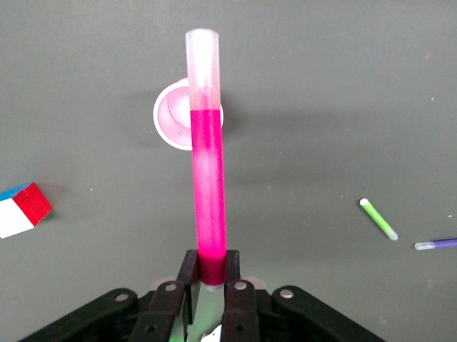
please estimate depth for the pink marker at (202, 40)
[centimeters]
12.6

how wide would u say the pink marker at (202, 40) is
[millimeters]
15

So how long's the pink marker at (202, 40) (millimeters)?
126

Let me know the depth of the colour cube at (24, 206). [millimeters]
449

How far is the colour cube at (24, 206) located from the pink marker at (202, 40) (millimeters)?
473

